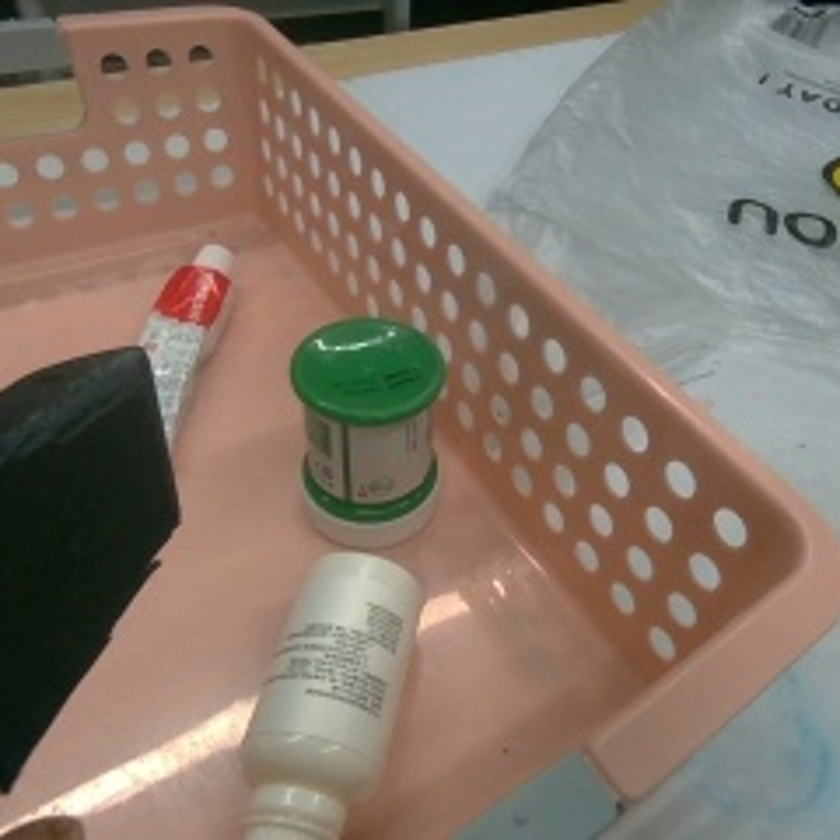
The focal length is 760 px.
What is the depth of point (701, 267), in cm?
34.2
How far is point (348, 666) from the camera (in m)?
0.165
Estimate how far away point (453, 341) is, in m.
0.226
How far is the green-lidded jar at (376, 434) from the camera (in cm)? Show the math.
True size ≈ 3.1 cm
Edges: (306, 434), (428, 434)
Apparent size = 428 - 306 = 122 px
Distance = focal length × true size / apparent size = 760 × 3.1 / 122 = 19.3 cm
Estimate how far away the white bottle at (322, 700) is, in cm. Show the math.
True size ≈ 3.0 cm
Edges: (263, 683), (395, 721)
Apparent size = √((395 - 263)² + (721 - 683)²) = 137 px
Distance = focal length × true size / apparent size = 760 × 3.0 / 137 = 16.6 cm
